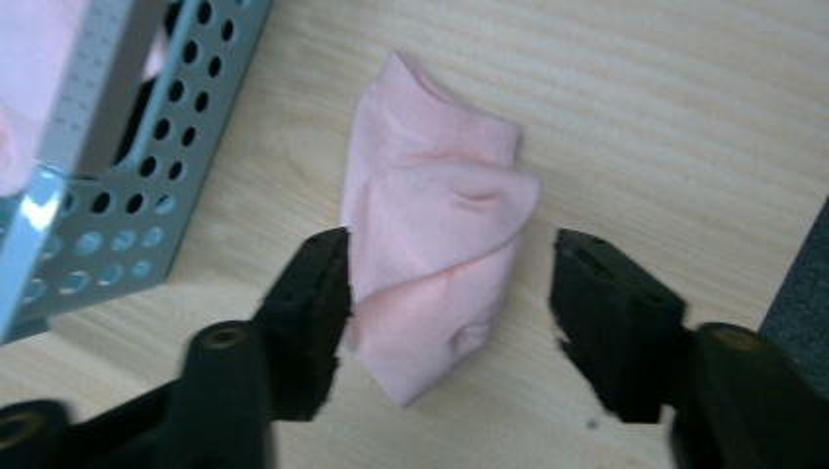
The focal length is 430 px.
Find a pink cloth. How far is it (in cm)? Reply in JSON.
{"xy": [438, 200], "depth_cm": 16.5}
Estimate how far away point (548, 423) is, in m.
0.179
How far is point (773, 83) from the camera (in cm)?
16.1
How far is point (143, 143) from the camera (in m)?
0.149
